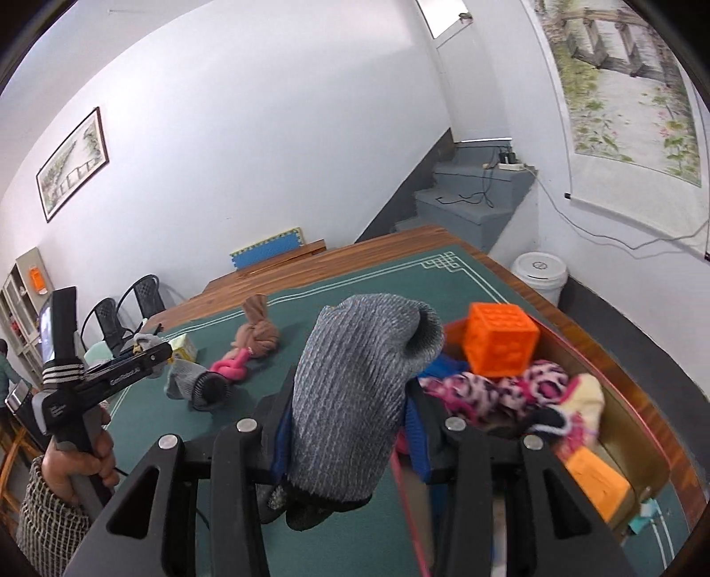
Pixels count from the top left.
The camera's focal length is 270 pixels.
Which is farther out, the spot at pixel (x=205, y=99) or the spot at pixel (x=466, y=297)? The spot at pixel (x=205, y=99).
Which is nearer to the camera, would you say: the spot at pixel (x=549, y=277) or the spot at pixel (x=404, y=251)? The spot at pixel (x=404, y=251).
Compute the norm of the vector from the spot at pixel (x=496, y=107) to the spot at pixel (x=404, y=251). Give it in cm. About 146.5 centimeters.
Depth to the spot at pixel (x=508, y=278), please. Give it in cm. About 39.5 centimeters.
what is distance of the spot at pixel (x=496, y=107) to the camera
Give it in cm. About 117.4 centimeters.
